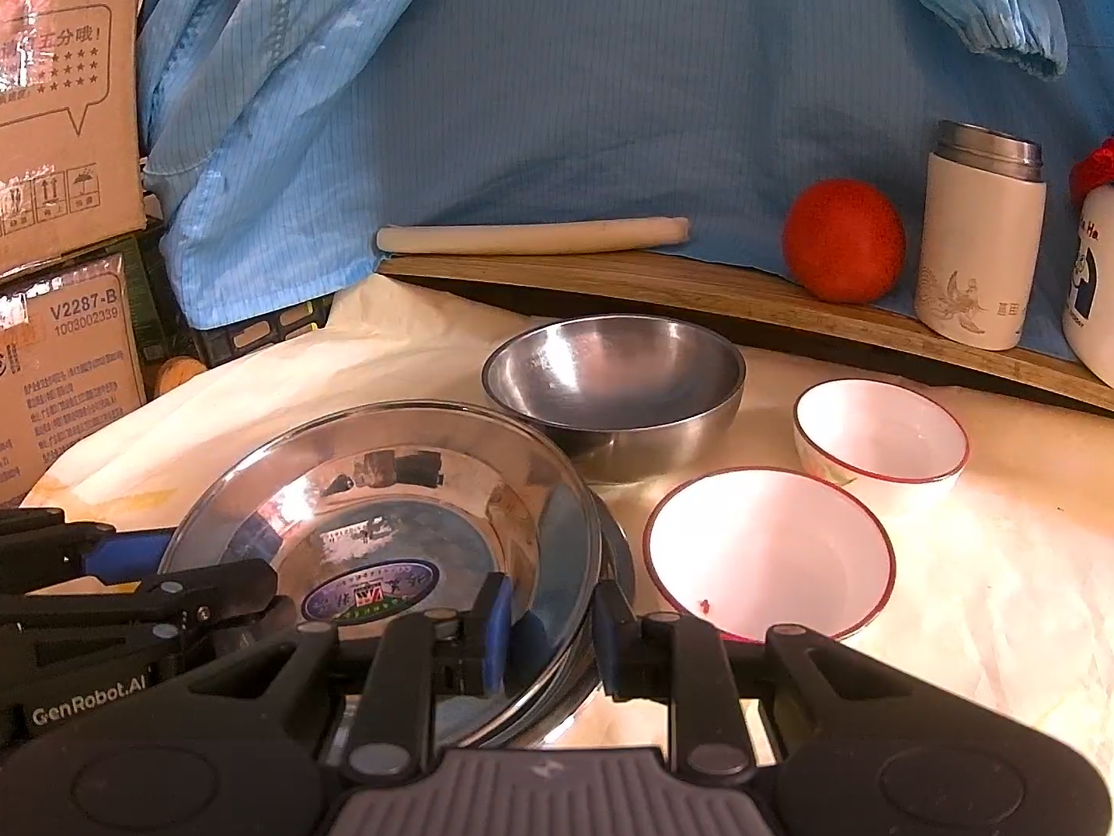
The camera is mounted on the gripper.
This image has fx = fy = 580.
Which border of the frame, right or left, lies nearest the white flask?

right

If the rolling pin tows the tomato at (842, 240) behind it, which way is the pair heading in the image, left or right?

left

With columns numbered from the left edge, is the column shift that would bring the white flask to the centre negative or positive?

negative

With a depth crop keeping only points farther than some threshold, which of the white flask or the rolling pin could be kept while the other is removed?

the rolling pin

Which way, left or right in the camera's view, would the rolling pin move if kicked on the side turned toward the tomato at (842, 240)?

left

